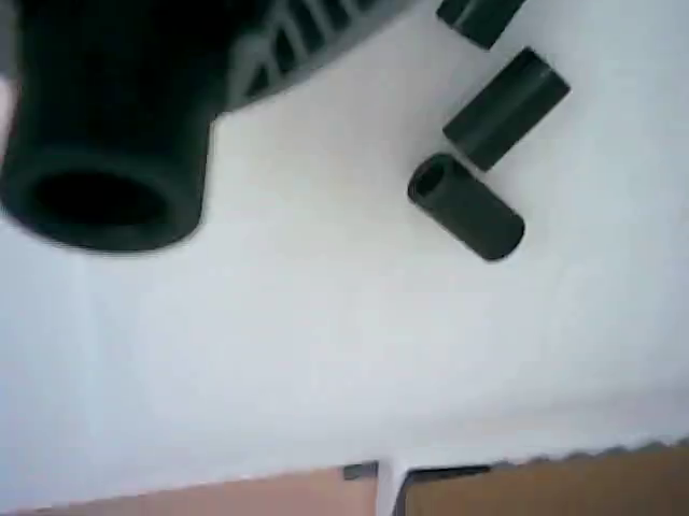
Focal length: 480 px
What's the depth to the surface at (x=399, y=456)? [cm] Number only.
Answer:
21.0
